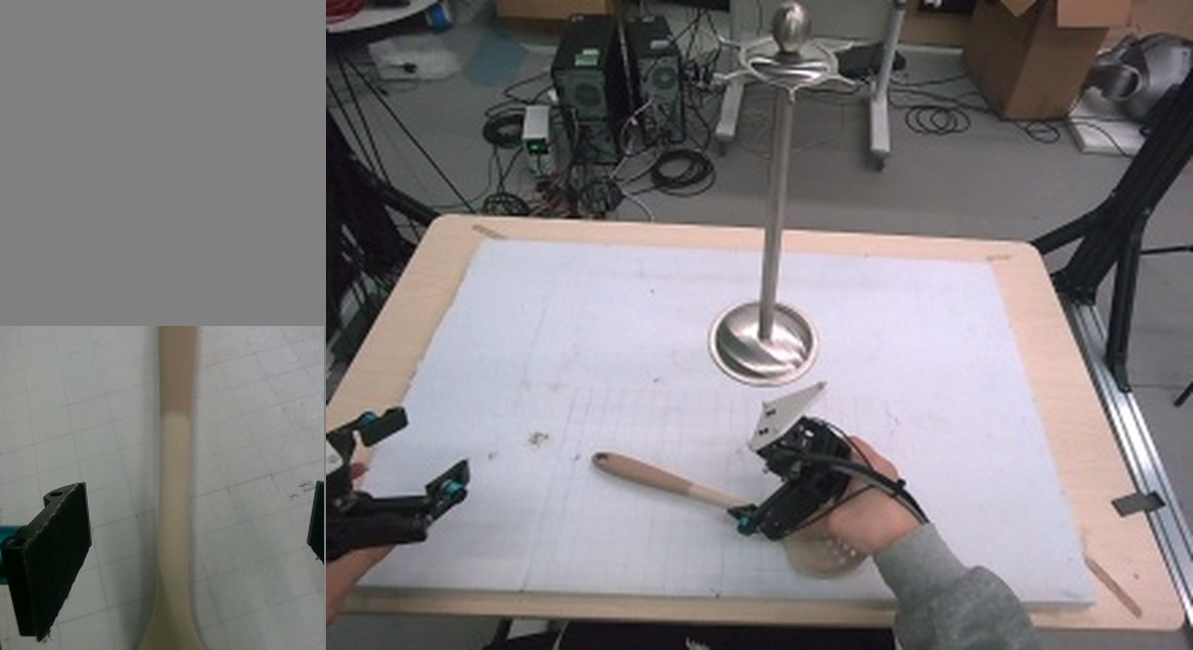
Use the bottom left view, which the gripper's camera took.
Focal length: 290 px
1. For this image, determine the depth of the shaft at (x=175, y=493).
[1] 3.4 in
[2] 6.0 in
2
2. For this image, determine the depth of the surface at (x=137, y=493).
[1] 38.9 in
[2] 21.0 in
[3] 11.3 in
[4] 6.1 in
4
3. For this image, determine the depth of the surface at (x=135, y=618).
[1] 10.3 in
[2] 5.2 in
2
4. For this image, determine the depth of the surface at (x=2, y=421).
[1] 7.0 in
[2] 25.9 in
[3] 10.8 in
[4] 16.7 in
1
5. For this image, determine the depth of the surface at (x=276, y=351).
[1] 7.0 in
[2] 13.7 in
1
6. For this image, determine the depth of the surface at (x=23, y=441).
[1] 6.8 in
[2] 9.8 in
1
